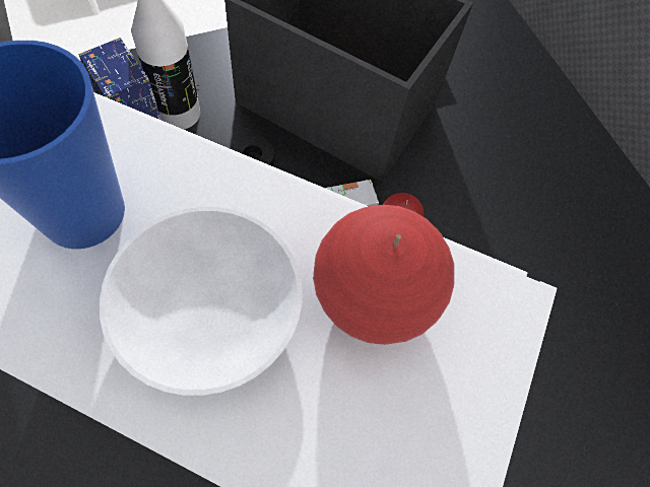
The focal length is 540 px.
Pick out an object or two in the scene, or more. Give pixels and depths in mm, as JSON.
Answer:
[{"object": "bowl", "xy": [200, 300], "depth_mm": 341}, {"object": "cup", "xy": [21, 119], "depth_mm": 317}]

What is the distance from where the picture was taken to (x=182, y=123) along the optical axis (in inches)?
36.12

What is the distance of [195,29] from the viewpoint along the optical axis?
232.5 centimetres

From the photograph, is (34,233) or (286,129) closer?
(34,233)

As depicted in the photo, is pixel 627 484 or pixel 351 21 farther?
pixel 351 21

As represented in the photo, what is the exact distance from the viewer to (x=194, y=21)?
2.346 meters

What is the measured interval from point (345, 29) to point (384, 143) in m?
0.263

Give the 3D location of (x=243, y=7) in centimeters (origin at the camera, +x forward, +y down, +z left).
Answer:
(76.6, -33.5, 11.6)

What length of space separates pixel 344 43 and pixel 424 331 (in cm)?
79.3

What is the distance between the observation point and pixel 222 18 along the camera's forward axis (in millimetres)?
2366

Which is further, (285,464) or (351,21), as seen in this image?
(351,21)

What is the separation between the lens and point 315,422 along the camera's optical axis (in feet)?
1.042

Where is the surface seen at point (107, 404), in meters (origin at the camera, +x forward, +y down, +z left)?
(0.313, 0.094, 0.127)

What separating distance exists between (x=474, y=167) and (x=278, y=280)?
2.229ft

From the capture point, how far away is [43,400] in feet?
2.346

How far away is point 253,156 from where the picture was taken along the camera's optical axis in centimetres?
91.7

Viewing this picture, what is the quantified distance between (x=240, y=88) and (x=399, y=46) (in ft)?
0.916

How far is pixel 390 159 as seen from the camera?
2.885ft
